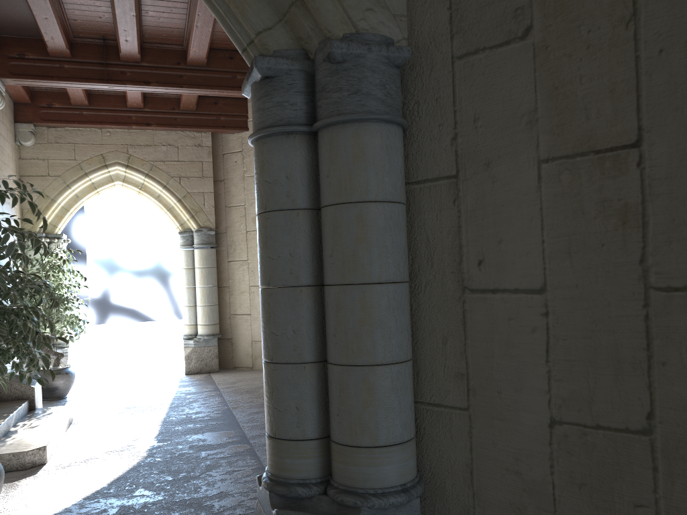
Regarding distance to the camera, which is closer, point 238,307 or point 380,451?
point 380,451

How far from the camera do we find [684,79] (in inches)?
51.6

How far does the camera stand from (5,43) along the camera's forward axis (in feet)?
16.9

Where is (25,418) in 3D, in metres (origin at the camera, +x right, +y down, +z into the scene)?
(-2.42, 1.01, 4.53)

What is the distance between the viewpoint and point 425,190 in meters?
1.81

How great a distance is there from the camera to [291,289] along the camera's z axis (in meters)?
1.79

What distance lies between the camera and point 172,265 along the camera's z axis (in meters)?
8.92

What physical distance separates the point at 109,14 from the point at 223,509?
4.12m

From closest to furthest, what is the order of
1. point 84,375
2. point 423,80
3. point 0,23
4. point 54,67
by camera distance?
point 423,80 < point 0,23 < point 54,67 < point 84,375

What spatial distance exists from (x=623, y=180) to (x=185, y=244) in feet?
21.2

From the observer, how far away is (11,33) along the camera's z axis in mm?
5132

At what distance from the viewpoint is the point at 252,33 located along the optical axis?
5.84 ft

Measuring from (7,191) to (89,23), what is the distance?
3.00 m

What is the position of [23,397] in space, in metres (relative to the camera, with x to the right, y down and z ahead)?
(-2.59, 0.91, 4.81)

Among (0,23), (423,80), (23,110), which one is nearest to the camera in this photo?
(423,80)

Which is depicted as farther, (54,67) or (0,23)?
(54,67)

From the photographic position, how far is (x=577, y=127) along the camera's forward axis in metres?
1.48

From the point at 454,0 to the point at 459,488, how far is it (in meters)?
1.42

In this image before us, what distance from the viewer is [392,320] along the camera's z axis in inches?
66.9

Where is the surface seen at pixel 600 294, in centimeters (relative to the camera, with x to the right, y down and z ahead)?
(63, 2, 145)

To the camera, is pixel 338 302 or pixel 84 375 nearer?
pixel 338 302

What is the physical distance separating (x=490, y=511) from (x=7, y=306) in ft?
7.78

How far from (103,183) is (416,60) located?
20.0ft
